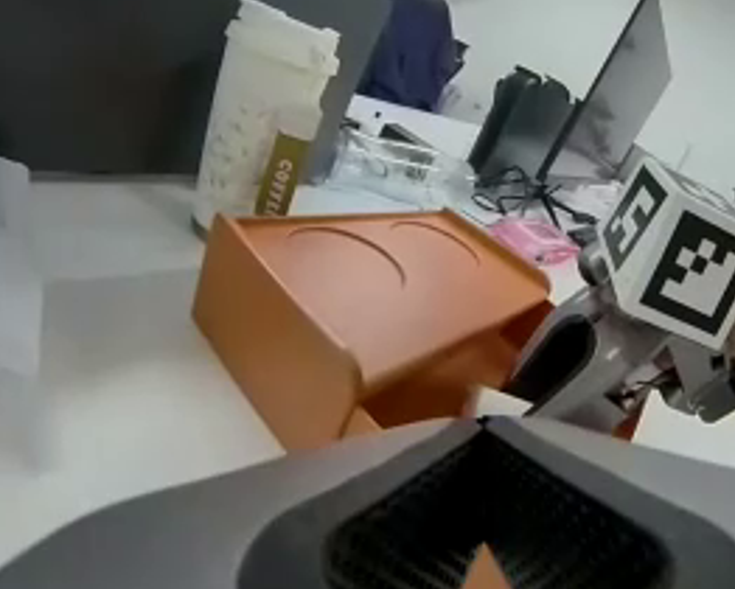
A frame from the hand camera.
Operator: Is pixel (200, 416) more distant from the camera than 20 cm? Return a boolean.
Robot: True
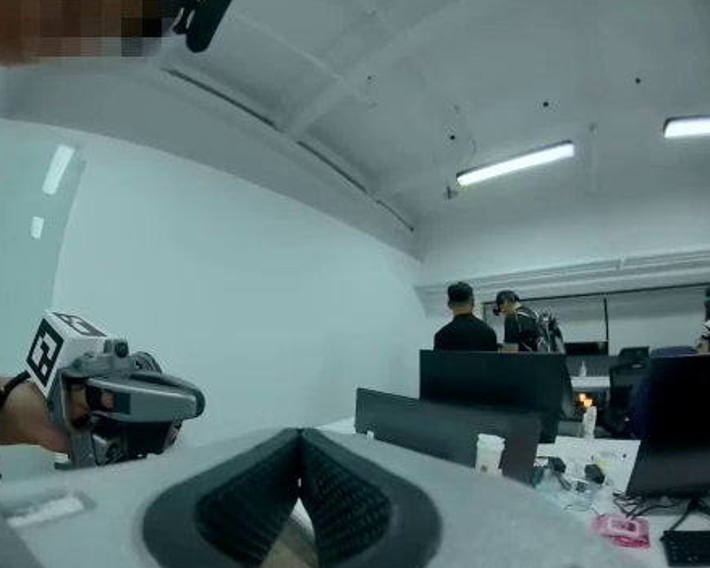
Operator: Is pixel (215, 144) more distant from the camera than 300 cm? Return a boolean.
Robot: False
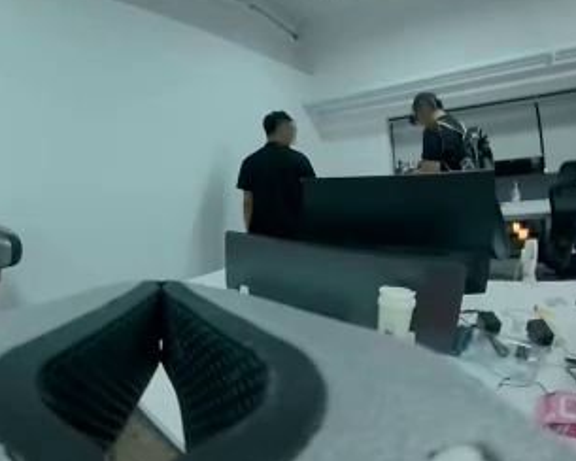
Operator: Is pixel (335, 70) more distant from the camera than 600 cm? Return a boolean.
Robot: False
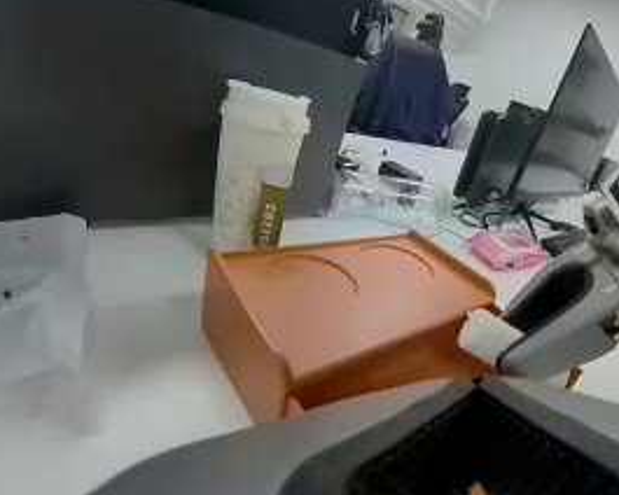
Operator: Is pixel (190, 265) more distant from the camera than 19 cm? Return a boolean.
Robot: True
